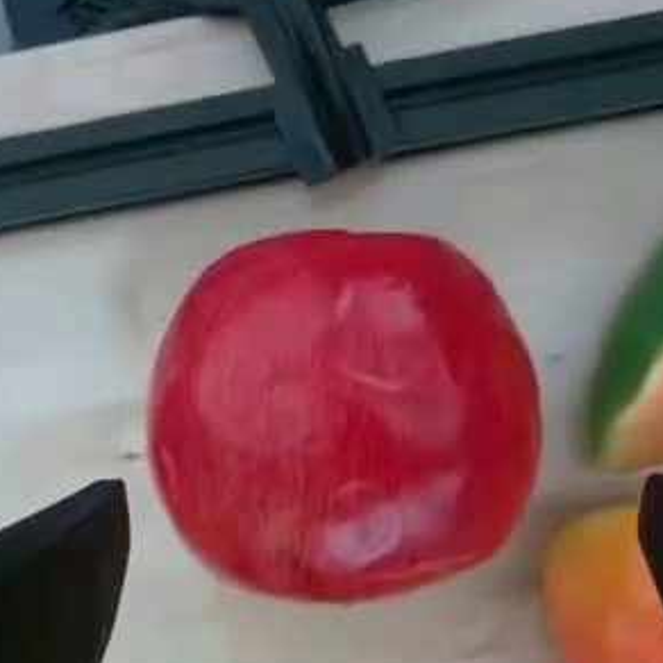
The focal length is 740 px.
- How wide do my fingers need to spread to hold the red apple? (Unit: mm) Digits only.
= 75
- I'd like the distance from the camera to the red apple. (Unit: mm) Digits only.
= 130
